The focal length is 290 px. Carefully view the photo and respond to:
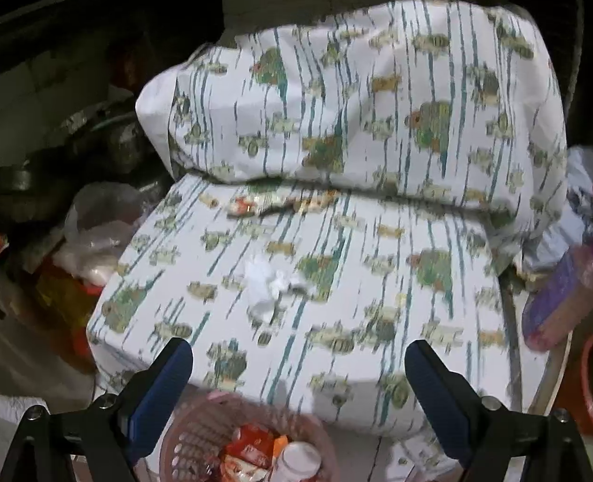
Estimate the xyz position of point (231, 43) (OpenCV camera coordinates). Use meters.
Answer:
(-0.120, -0.375, 0.443)

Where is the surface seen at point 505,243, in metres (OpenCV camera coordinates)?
(0.365, -0.003, 0.410)

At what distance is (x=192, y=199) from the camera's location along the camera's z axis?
1.619ft

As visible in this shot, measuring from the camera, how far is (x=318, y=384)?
0.255 m

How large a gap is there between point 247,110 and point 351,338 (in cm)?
36.0

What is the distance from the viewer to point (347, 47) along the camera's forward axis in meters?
0.340

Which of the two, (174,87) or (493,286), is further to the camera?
(174,87)

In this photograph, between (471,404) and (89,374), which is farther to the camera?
(89,374)

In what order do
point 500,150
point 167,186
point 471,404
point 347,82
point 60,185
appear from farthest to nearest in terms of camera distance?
point 167,186 > point 60,185 > point 347,82 > point 500,150 > point 471,404

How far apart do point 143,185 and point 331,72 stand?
0.481 meters

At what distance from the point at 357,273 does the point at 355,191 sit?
0.579ft

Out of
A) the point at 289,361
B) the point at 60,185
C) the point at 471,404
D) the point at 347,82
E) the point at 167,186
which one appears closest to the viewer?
the point at 471,404

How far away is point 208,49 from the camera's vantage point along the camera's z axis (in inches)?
17.97

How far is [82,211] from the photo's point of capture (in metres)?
0.456

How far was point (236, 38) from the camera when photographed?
1.436 feet

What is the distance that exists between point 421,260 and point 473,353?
145mm

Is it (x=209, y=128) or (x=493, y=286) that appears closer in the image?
(x=493, y=286)

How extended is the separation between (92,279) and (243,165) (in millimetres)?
380

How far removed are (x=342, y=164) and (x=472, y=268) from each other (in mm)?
240

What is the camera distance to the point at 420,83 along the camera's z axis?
0.301 meters

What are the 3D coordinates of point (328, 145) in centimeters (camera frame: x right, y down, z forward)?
(4.5, -13.5, 39.1)

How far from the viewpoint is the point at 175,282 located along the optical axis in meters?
0.360

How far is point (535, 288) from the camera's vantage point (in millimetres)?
423
